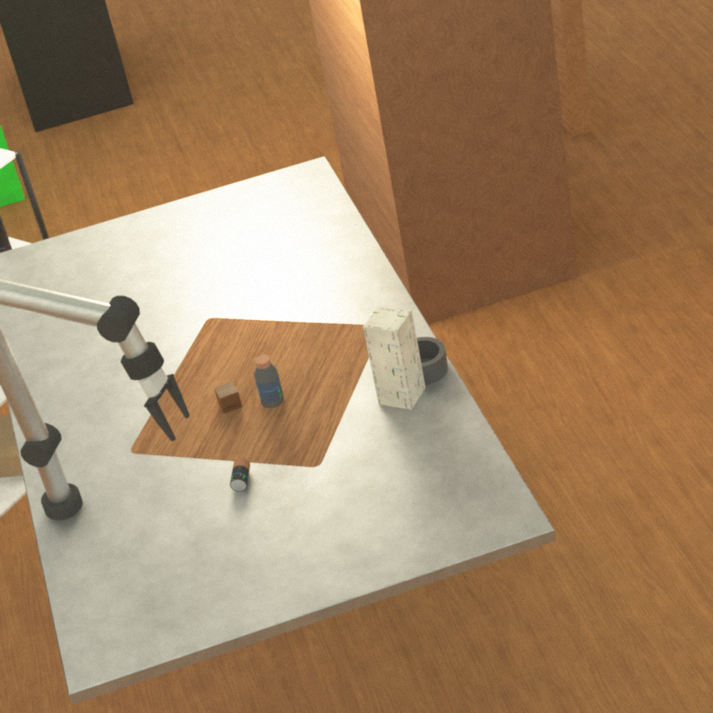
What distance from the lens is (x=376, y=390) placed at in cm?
322.5

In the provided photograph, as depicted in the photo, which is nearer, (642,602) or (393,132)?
(642,602)

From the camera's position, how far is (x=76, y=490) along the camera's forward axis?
3.133 meters

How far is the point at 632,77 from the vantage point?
5501 mm

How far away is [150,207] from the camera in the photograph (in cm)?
533.7

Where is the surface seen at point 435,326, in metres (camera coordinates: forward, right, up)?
(4.556, 0.224, 0.085)

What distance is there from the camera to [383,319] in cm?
313.6

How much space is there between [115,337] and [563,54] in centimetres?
265.8

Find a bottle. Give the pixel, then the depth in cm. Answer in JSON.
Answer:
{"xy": [268, 382], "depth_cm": 325.5}

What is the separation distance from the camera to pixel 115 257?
385.4 cm

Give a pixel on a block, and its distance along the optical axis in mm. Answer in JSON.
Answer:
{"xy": [228, 397], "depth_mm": 3287}

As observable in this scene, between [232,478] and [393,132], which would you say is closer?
[232,478]

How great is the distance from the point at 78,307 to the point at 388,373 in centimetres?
66.6

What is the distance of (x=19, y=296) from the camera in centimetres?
281.9

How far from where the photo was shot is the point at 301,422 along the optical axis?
324.1cm

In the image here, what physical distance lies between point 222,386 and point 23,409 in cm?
47.7

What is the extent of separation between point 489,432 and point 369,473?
0.812 ft

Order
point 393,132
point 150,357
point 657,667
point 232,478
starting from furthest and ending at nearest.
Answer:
point 393,132 > point 657,667 > point 232,478 > point 150,357

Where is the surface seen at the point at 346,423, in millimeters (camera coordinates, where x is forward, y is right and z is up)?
(3216, -21, -134)
